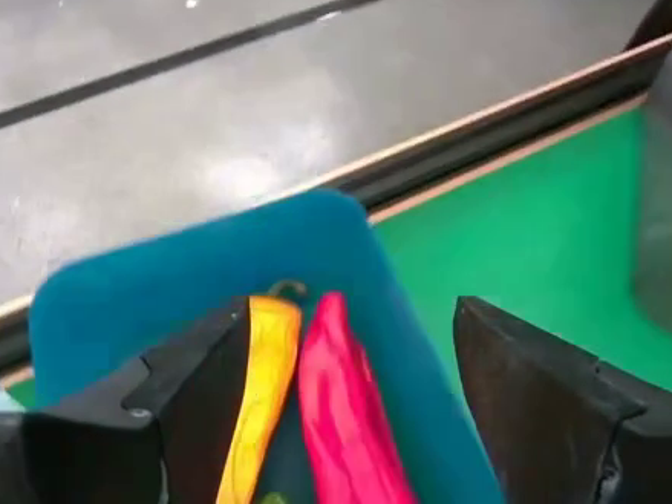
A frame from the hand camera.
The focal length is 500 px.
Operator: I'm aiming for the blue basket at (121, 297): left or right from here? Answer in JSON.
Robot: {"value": "left"}
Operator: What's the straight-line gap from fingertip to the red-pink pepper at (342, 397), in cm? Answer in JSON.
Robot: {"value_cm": 9}
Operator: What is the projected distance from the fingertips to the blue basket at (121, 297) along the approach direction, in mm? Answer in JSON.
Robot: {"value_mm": 100}
